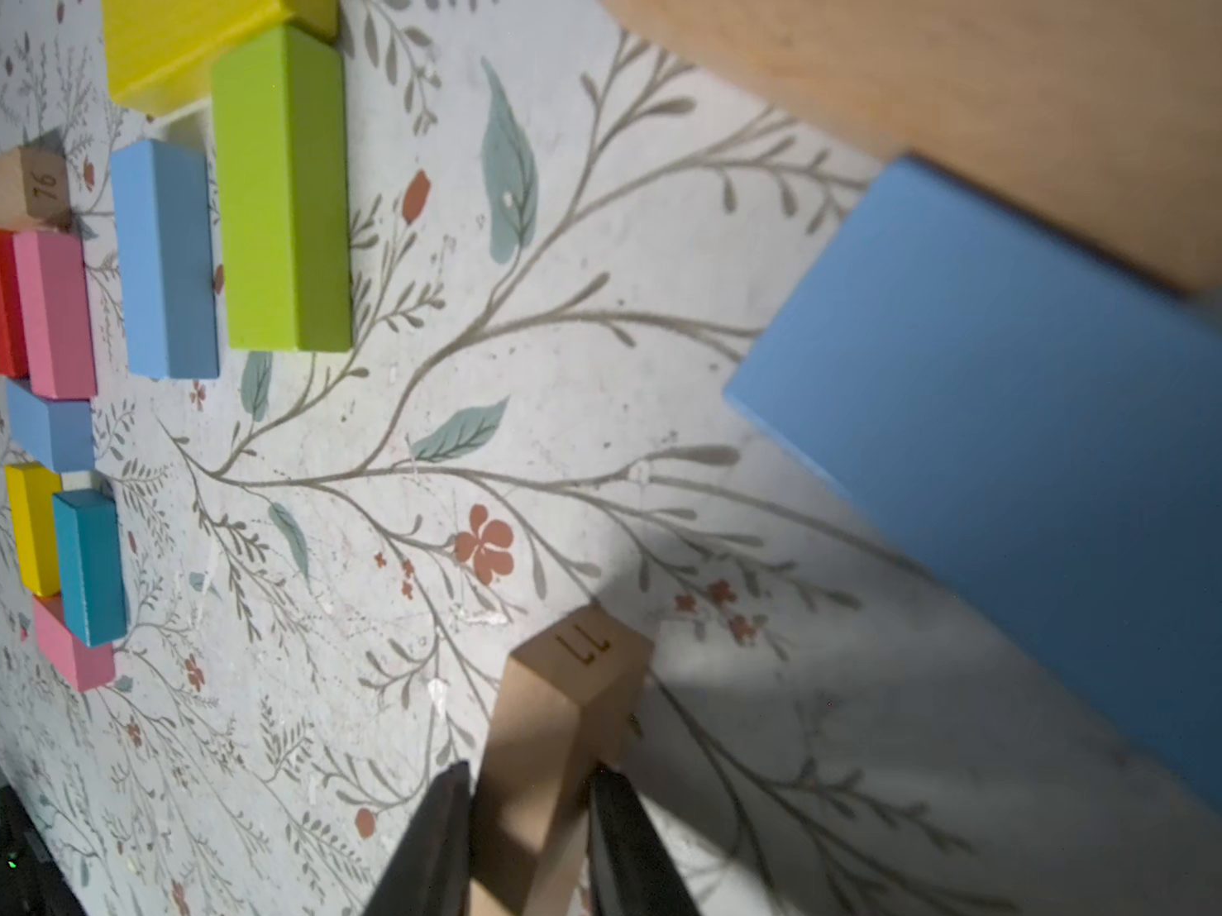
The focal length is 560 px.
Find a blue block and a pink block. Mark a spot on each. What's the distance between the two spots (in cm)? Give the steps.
Blue block: pixel (1109, 471), depth ≈ 5.2 cm
Pink block: pixel (51, 275), depth ≈ 21.7 cm
Gap in the image plane ≈ 25.5 cm
Depth gap = 21.7 - 5.2 = 16.5 cm
Total distance = √(gap in the image plane² + depth gap²) = √(25.5² + 16.5²) = 30.4 cm
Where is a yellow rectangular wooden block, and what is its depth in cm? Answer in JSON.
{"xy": [35, 485], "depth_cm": 27.2}
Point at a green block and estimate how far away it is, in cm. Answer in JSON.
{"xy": [277, 78], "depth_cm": 11.3}
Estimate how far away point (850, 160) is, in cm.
7.1
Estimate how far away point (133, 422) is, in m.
0.216
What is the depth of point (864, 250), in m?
0.060
